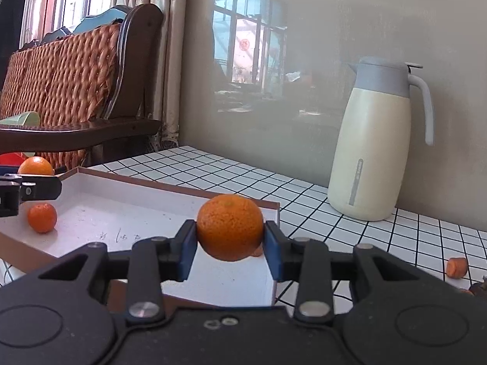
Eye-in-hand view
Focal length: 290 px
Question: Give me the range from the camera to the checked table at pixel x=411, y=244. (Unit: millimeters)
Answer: 375 millimeters

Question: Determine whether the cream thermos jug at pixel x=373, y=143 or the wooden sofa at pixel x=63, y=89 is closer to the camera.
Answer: The cream thermos jug

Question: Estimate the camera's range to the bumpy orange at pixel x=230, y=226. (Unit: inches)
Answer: 5 inches

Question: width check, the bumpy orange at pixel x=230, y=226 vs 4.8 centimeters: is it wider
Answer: No

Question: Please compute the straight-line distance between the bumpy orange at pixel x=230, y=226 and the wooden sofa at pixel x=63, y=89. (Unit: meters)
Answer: 0.98 meters

